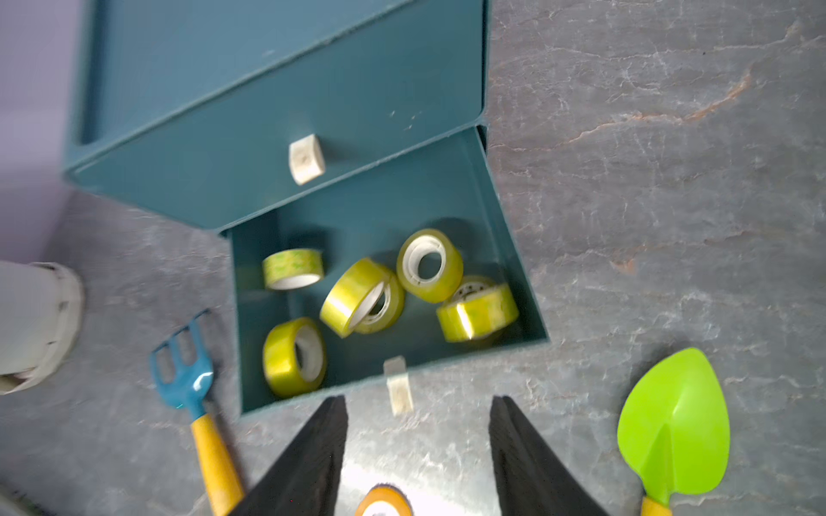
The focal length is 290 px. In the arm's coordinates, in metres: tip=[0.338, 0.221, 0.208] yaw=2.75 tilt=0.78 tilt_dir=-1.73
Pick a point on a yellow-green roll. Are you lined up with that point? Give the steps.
Yellow-green roll: pixel (294, 377)
Spot straight below the gripper: (460, 368)
Gap right in the image ≈ -0.101 m
Gap up in the image ≈ 0.001 m
Image right, in the arm's axes = (cos(yaw), sin(yaw)) = (cos(2.75), sin(2.75)) = (-0.924, 0.382)
Image up, in the arm's axes = (-sin(yaw), cos(yaw)) = (-0.382, -0.924)
Move = gap right × image right + gap up × image up = -0.101 × (-0.924, 0.382) + 0.001 × (-0.382, -0.924) = (0.093, -0.040) m
Target = tip + move = (0.338, 0.221) + (0.093, -0.040) = (0.431, 0.181) m
Distance to move = √(0.093² + (-0.040)²) = 0.101 m
Lined up (within 0.02 m)? 0.101 ≥ 0.02, so no
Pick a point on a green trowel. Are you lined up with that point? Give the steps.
Green trowel: pixel (672, 432)
Spot straight below the gripper: (460, 368)
Gap right in the image ≈ 0.165 m
Gap up in the image ≈ -0.040 m
Image right, in the arm's axes = (cos(yaw), sin(yaw)) = (cos(2.75), sin(2.75)) = (-0.924, 0.382)
Image up, in the arm's axes = (-sin(yaw), cos(yaw)) = (-0.382, -0.924)
Move = gap right × image right + gap up × image up = 0.165 × (-0.924, 0.382) + (-0.040) × (-0.382, -0.924) = (-0.137, 0.100) m
Target = tip + move = (0.338, 0.221) + (-0.137, 0.100) = (0.201, 0.321) m
Distance to move = √((-0.137)² + 0.100²) = 0.170 m
Lined up (within 0.02 m)? 0.170 ≥ 0.02, so no
